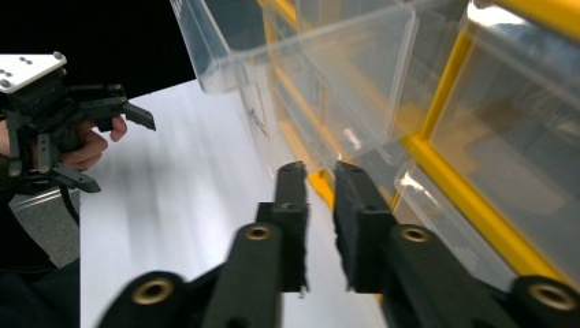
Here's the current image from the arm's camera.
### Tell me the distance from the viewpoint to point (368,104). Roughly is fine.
14 cm

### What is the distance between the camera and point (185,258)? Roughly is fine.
36 cm

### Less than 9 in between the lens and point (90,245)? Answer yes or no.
no

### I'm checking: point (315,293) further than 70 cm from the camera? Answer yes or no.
no

